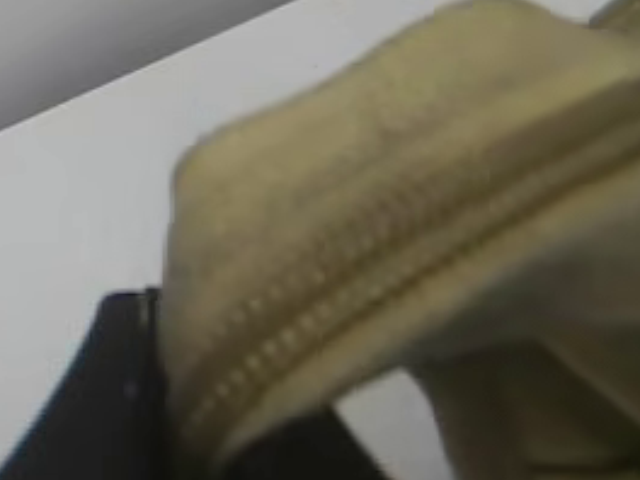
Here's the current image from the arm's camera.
does the point at x=309, y=71 sit further than 100 centimetres away from the lens
(A) No
(B) Yes
(A) No
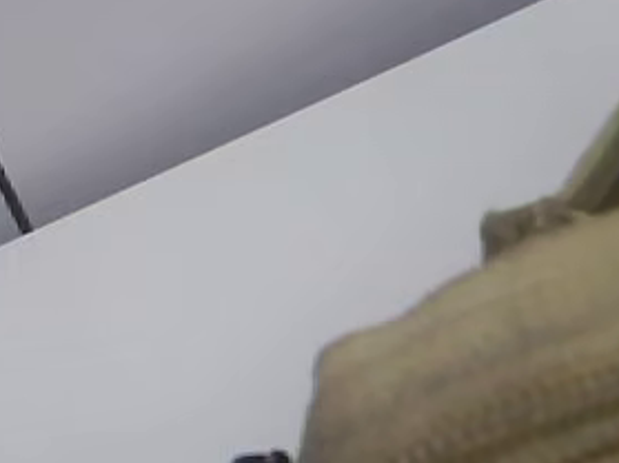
does the point at x=262, y=98 sit further than 26 centimetres away from the lens
(A) Yes
(B) No
(A) Yes
